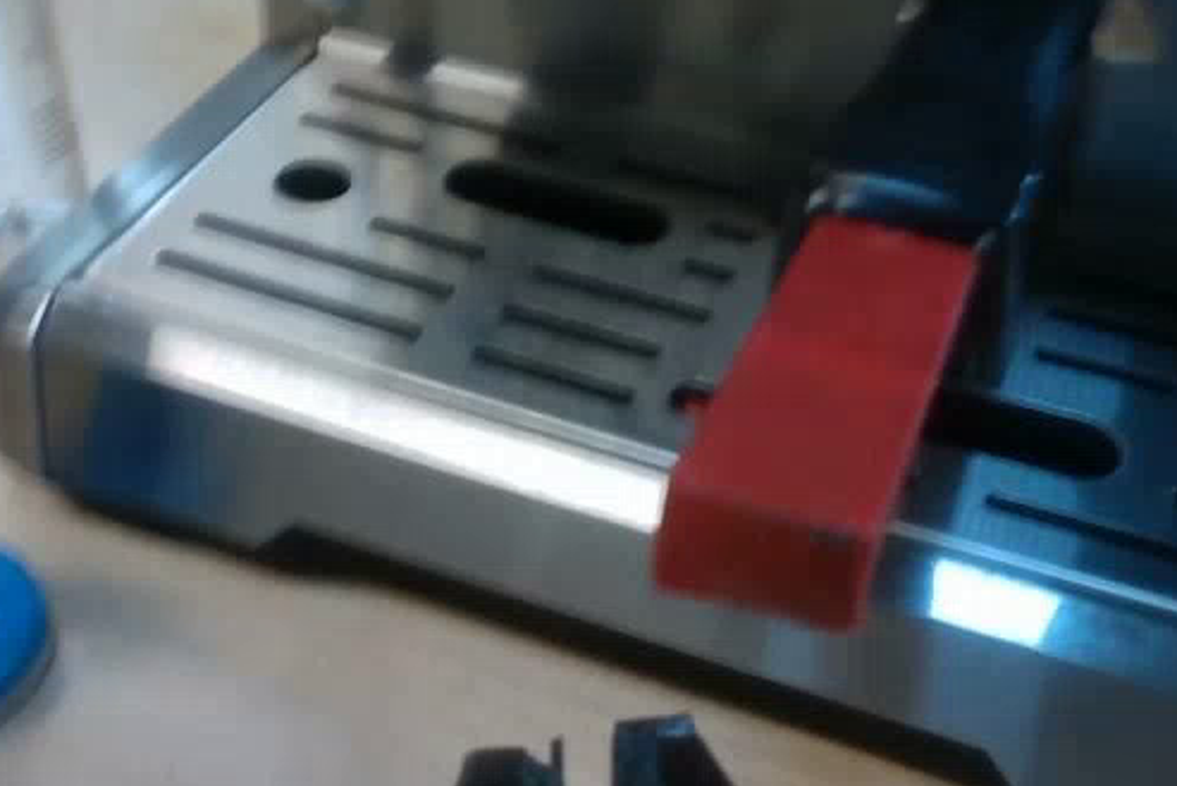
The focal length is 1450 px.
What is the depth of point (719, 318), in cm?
31.8
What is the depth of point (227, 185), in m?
0.350
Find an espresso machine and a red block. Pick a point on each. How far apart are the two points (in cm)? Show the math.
Espresso machine: pixel (953, 306), depth ~ 15.7 cm
Red block: pixel (789, 474), depth ~ 14.1 cm
Offset in the image plane ~ 2.7 cm
Depth offset = 15.7 - 14.1 = 1.6 cm
Straight-line distance = sqrt(offset in the image plane**2 + depth offset**2) = sqrt(2.7**2 + 1.6**2) = 3.1 cm
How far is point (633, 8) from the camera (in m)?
0.351
